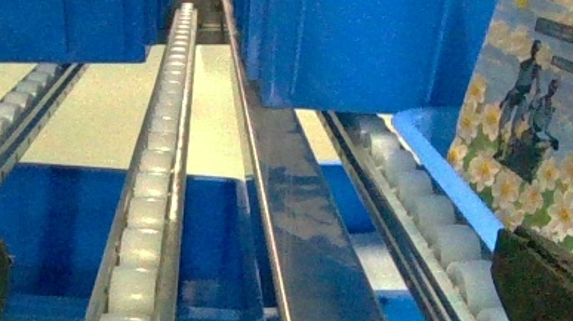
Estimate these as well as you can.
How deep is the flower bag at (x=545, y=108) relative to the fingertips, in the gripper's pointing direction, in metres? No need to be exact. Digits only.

0.18

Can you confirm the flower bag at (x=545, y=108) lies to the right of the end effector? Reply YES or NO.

YES

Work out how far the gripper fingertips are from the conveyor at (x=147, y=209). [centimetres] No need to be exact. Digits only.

27

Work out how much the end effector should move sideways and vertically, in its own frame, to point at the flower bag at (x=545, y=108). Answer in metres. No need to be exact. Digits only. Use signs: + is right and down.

[0.16, 0.07]

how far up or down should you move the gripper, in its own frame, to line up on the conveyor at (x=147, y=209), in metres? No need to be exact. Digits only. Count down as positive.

0.16

